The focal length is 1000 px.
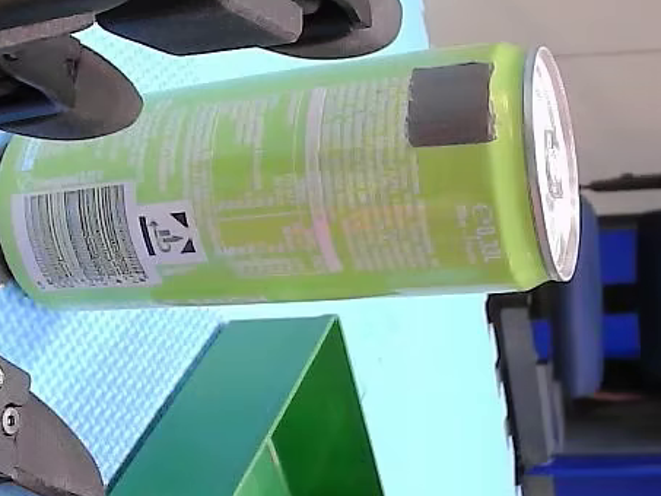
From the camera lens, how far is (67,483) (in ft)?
0.491

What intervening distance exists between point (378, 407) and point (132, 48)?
0.261 meters

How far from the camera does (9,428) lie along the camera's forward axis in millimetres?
133

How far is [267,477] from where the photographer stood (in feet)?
1.258

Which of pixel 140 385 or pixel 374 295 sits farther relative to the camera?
pixel 140 385

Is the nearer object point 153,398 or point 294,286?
point 294,286

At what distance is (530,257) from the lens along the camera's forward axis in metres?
0.201

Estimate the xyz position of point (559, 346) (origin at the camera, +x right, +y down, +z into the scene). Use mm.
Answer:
(530, 221, 2194)

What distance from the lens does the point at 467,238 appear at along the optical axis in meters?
0.200

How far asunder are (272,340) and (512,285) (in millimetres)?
147

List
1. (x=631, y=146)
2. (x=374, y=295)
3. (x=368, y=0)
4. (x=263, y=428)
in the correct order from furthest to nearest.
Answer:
(x=631, y=146)
(x=263, y=428)
(x=374, y=295)
(x=368, y=0)

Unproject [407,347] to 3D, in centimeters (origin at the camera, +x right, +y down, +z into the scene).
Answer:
(4.4, 5.6, 55.6)

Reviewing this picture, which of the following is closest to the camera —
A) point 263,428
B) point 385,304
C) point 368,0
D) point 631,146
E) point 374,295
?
point 368,0

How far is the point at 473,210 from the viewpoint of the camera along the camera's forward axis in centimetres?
19.6

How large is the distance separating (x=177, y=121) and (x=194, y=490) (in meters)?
0.113

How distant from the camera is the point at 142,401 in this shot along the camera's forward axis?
30.8 cm

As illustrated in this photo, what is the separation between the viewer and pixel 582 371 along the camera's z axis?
218.6cm

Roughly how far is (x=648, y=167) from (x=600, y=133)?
0.166 meters

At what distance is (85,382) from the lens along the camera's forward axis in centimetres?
28.0

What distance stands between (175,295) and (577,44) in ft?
7.763

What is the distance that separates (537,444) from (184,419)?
3.002m

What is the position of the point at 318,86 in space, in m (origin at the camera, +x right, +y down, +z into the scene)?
(-0.002, -0.035, 0.215)

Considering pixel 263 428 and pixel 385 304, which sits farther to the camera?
pixel 385 304
